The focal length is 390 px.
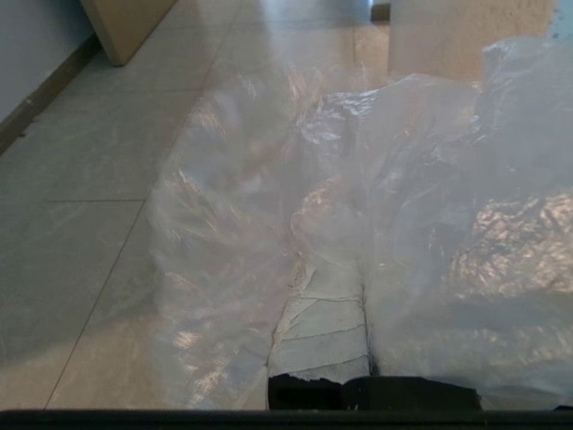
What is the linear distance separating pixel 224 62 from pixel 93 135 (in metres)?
0.625

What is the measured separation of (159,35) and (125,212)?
1244 millimetres

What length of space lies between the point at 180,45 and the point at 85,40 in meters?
0.423

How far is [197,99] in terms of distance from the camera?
1.504 metres

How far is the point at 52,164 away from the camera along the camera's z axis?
1.318m

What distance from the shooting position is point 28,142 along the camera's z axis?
1426 mm

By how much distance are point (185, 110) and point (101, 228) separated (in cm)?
57.9

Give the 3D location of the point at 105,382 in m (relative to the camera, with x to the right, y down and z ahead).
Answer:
(-0.357, 0.333, 0.789)

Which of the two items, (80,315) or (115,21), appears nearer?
(80,315)

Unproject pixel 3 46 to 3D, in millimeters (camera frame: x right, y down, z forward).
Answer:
(-989, -589, 1421)

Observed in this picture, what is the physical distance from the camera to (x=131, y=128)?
1.415 meters

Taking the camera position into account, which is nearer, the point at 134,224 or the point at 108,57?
the point at 134,224

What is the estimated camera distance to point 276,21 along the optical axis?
1944 millimetres

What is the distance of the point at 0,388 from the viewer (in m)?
0.811

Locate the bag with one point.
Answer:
(471, 197)

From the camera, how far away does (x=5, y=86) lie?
1.424 m

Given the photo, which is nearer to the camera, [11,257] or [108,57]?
[11,257]

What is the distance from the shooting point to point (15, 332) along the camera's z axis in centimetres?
89.4
